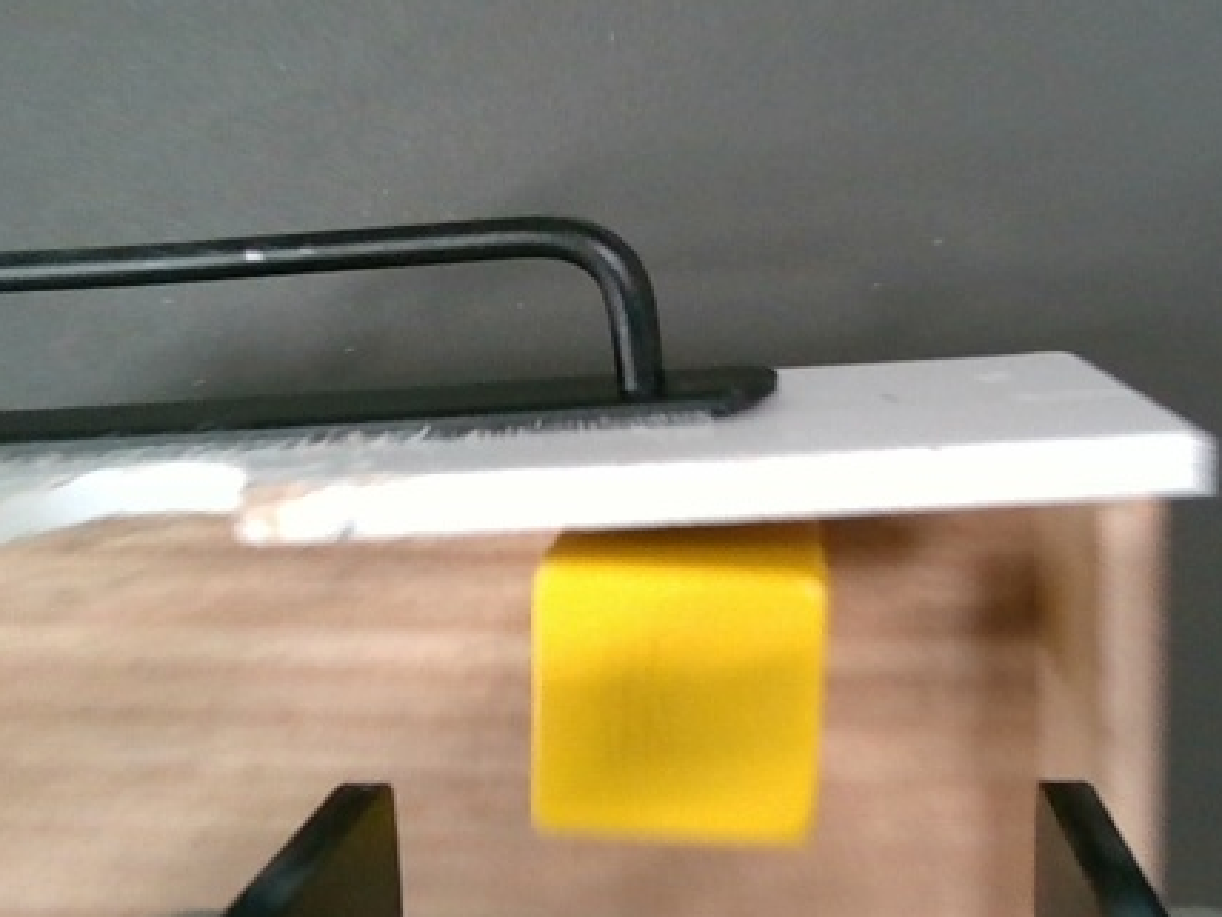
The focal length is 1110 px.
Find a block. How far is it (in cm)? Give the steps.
Pixel: (678, 684)
Edge pixels: (533, 683), (824, 688)
Size in pixels = √((824 − 533)² + (688 − 683)²) = 291 px
Real size ≈ 4.8 cm
Distance = focal length × real size / size in pixels = 1110 × 4.8 / 291 = 18.3 cm
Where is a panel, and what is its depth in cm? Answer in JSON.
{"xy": [700, 461], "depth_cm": 16.4}
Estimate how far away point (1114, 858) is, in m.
0.127
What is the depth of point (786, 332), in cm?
34.2
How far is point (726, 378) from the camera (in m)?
0.200
